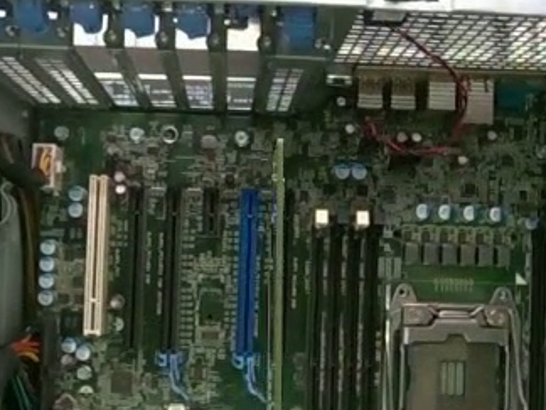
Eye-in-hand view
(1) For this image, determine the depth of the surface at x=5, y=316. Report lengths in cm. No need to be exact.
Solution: 33 cm or so.
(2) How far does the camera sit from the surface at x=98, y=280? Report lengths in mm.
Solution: It's about 348 mm away.
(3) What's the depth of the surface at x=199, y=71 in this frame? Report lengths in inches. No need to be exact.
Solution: 12 in or so.
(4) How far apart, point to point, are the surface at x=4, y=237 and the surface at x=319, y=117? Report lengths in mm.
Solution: I'd say 181 mm.
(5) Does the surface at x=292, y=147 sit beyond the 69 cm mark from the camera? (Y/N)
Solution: N
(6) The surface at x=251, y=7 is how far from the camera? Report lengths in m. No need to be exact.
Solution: Somewhere near 0.26 m.
